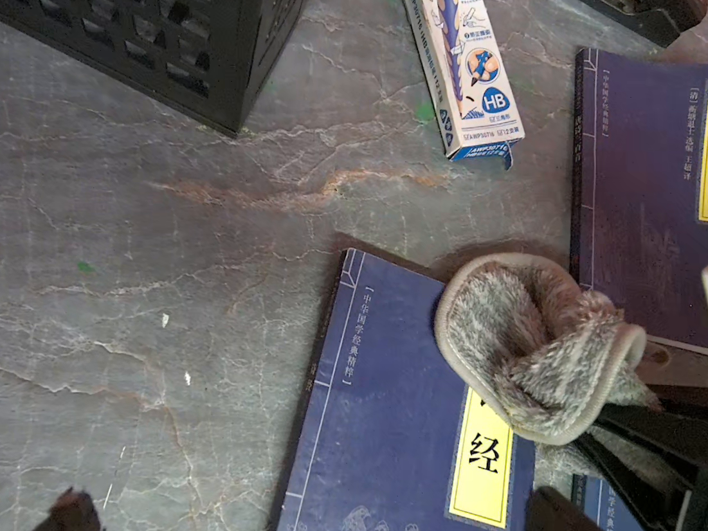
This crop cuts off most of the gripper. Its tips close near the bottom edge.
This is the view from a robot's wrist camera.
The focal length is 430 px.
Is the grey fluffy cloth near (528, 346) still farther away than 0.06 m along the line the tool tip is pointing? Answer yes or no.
Yes

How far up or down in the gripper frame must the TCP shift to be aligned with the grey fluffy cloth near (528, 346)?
Down: 0.052 m

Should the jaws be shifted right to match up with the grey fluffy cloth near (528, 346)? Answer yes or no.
Yes

